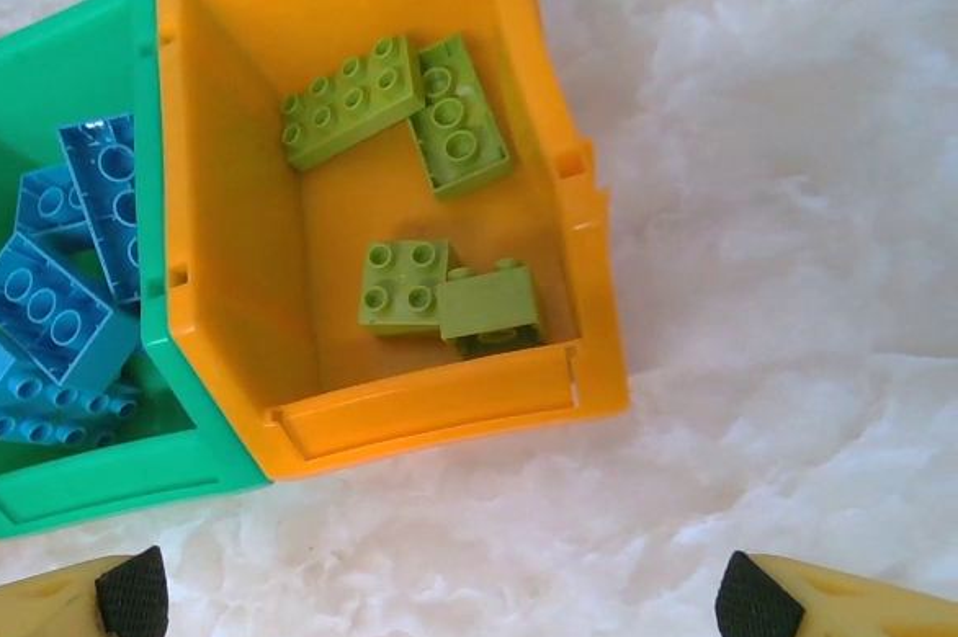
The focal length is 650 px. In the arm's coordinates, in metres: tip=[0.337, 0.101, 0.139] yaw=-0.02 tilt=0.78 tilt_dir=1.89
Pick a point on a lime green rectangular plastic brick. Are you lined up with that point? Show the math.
Lime green rectangular plastic brick: at (375, 92)
Where the gripper would land if lowered vertically: (560, 551)
Error right in the image ≈ -0.057 m
Error up in the image ≈ 0.171 m
Image right, in the arm's axes = (cos(yaw), sin(yaw)) = (cos(-0.02), sin(-0.02)) = (1.000, -0.020)
Image up, in the arm's axes = (-sin(yaw), cos(yaw)) = (0.020, 1.000)
Move = error right × image right + error up × image up = -0.057 × (1.000, -0.020) + 0.171 × (0.020, 1.000) = (-0.054, 0.172) m
New position = tip + move = (0.337, 0.101) + (-0.054, 0.172) = (0.283, 0.273) m
Length of the move = √((-0.054)² + 0.172²) = 0.180 m
Lined up (within 0.02 m)? 0.180 ≥ 0.02, so no
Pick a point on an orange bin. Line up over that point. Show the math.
Orange bin: at (265, 239)
Where the gripper would land if lowered vertically: (560, 551)
Error right in the image ≈ -0.094 m
Error up in the image ≈ 0.109 m
Image right, in the arm's axes = (cos(yaw), sin(yaw)) = (cos(-0.02), sin(-0.02)) = (1.000, -0.020)
Image up, in the arm's axes = (-sin(yaw), cos(yaw)) = (0.020, 1.000)
Move = error right × image right + error up × image up = -0.094 × (1.000, -0.020) + 0.109 × (0.020, 1.000) = (-0.092, 0.111) m
New position = tip + move = (0.337, 0.101) + (-0.092, 0.111) = (0.245, 0.212) m
Length of the move = √((-0.092)² + 0.111²) = 0.144 m
Already lined up (within 0.02 m)? 0.144 ≥ 0.02, so no
